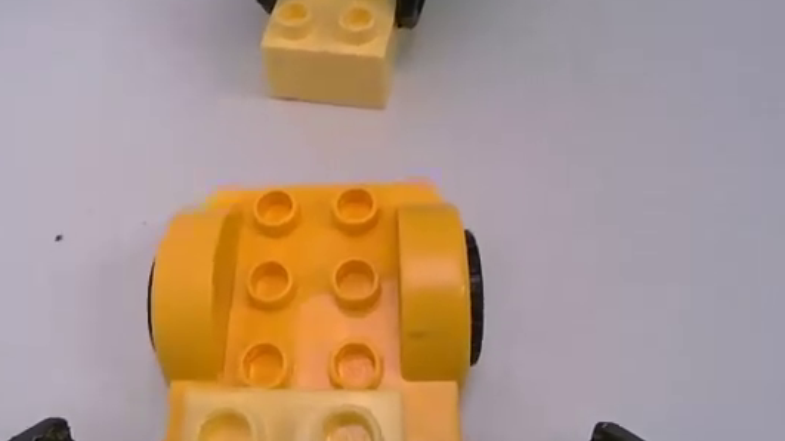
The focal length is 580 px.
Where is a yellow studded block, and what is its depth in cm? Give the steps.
Pixel: (330, 34)
Edge pixels: (268, 26), (394, 37)
Size in the image = √((394 - 268)² + (37 - 26)²) = 126 px
Physical size ≈ 3.3 cm
Distance from the camera = focal length · physical size / size in the image = 580 · 3.3 / 126 = 15.2 cm
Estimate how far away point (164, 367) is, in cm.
10.5
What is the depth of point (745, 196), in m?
0.135
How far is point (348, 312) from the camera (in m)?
0.106
